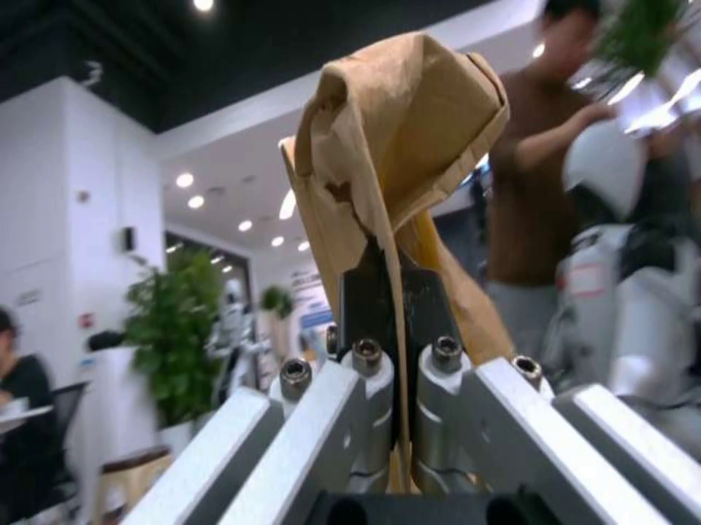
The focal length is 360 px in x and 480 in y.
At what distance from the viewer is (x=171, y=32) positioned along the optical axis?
3.81 metres

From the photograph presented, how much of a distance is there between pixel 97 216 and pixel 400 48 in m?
3.87

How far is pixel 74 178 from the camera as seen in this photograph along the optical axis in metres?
3.08

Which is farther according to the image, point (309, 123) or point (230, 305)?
point (230, 305)

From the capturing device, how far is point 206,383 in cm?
316.8

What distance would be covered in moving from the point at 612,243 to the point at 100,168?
12.953 ft

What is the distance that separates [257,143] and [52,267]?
2.09m

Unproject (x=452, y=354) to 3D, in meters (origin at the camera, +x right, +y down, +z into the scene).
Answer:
(0.025, 0.018, 0.089)

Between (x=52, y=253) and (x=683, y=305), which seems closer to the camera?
(x=683, y=305)

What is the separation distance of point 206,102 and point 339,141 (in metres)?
4.24

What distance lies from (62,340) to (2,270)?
86.4 cm

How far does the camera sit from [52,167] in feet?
10.10

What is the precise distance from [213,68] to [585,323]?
3.98 metres

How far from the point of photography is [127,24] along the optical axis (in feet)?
11.27

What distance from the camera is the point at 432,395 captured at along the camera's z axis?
89 mm

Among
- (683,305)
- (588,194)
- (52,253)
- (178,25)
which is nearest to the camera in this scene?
(683,305)

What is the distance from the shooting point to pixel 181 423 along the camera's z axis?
296.6 cm

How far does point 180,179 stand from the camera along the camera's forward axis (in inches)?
173.08

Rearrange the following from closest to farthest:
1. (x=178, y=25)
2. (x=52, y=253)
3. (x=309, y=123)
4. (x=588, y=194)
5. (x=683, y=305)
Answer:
(x=309, y=123) → (x=683, y=305) → (x=588, y=194) → (x=52, y=253) → (x=178, y=25)

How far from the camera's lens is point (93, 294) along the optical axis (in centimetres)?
303.7

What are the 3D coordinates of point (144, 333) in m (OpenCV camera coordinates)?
(-1.719, 0.470, 2.937)

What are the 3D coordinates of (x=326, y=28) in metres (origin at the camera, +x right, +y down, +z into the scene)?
(-0.239, -1.698, 3.496)

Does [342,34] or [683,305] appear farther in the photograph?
[342,34]
